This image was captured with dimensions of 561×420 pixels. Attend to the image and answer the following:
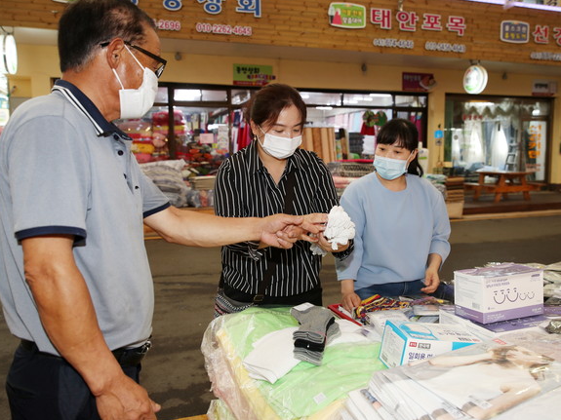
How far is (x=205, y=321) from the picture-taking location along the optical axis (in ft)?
13.9

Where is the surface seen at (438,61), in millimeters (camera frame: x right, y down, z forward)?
(3899, -3659, 10872)

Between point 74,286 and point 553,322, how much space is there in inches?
61.4

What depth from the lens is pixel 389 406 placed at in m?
1.05

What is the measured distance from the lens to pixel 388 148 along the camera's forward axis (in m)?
2.46

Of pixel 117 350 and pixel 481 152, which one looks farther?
pixel 481 152

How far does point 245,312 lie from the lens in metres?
1.79

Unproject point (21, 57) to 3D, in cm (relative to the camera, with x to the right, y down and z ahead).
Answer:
(-507, -299, 871)

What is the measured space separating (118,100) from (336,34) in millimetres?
8394

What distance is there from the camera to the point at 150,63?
1365mm

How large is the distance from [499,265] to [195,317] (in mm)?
3119

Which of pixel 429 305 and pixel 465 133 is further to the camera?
pixel 465 133

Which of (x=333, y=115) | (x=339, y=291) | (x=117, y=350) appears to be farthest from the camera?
(x=333, y=115)

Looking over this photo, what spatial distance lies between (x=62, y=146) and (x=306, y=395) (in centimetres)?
91

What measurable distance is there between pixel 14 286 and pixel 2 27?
8.16 meters

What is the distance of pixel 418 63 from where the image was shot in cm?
1116

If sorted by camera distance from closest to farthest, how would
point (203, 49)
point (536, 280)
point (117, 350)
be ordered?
point (117, 350), point (536, 280), point (203, 49)

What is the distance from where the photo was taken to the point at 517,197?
1194 centimetres

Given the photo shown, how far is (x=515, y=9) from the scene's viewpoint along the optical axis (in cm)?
1025

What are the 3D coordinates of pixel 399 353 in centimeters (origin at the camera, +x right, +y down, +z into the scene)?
(34, 41, 127)

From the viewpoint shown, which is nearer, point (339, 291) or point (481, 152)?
point (339, 291)

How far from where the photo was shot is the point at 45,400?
1206 millimetres

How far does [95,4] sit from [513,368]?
1466 mm
